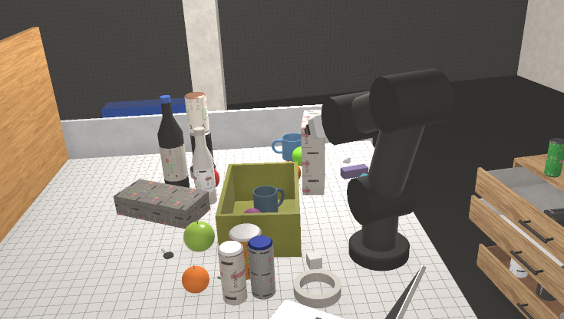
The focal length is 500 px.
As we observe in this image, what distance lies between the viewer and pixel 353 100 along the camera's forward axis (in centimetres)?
110.9

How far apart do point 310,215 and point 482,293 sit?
1174mm

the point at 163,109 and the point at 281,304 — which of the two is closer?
the point at 281,304

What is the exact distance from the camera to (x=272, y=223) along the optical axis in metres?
1.190

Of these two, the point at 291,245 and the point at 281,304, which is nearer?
the point at 281,304

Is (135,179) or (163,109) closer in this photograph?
(163,109)

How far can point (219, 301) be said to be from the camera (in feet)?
3.559

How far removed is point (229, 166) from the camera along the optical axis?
1.439 meters

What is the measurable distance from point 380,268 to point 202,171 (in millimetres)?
575

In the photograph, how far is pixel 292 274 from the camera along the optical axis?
3.813ft

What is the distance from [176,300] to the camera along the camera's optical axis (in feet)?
3.591

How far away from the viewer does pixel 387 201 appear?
1.106 m

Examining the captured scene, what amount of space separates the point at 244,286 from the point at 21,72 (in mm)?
1005

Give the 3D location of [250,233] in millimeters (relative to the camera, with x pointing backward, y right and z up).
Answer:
(-1127, -71, -166)

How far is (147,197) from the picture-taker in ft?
4.637

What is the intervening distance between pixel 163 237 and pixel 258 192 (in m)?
0.282

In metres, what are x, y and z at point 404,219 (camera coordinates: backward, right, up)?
(-1.367, 0.329, -0.163)
